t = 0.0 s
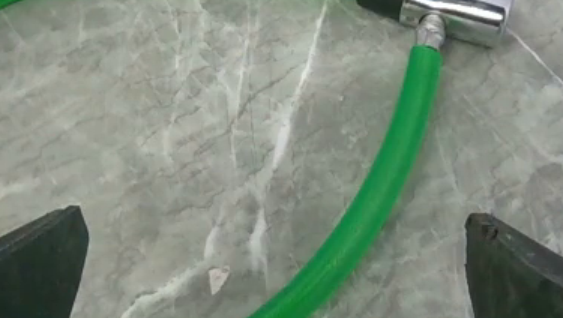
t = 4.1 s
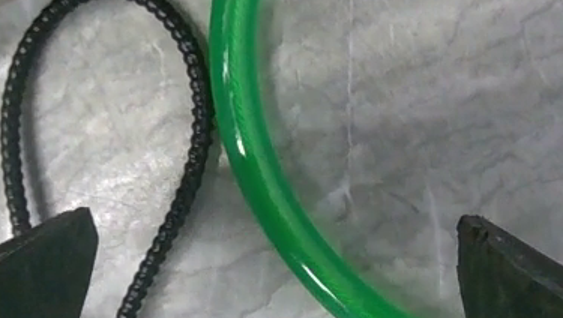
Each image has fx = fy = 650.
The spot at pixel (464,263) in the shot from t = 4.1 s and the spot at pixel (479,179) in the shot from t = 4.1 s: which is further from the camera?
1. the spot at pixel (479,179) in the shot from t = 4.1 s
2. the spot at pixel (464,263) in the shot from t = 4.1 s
1
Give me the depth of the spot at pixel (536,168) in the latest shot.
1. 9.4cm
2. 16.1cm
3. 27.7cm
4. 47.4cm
2
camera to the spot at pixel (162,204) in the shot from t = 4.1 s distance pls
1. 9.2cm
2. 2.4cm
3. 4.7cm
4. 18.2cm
4
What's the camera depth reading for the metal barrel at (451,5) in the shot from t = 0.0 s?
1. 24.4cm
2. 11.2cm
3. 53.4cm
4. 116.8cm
1
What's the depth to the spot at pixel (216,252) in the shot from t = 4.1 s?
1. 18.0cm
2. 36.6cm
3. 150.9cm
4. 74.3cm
1
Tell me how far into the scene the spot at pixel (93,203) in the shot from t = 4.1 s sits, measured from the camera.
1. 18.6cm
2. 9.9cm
1
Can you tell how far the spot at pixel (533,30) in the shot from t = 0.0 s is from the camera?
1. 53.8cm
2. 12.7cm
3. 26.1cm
3
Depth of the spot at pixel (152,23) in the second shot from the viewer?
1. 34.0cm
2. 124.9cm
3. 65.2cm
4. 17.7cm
4
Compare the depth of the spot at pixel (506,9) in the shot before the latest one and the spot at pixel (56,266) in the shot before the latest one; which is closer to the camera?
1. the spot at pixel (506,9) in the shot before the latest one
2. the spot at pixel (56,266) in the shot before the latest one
2
